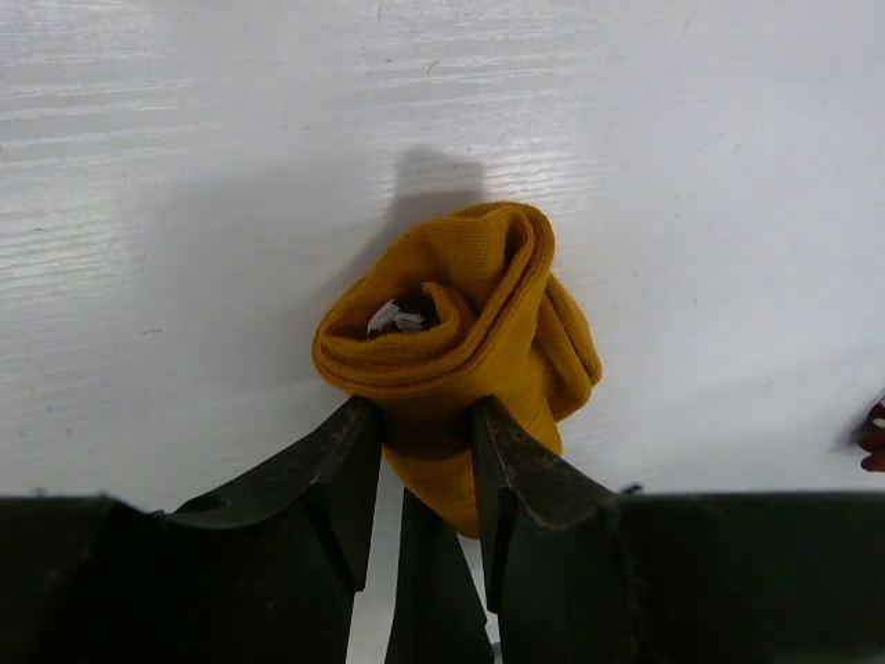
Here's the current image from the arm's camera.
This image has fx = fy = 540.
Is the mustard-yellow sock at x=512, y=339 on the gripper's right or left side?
Right
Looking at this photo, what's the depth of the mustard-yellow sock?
13.7 centimeters
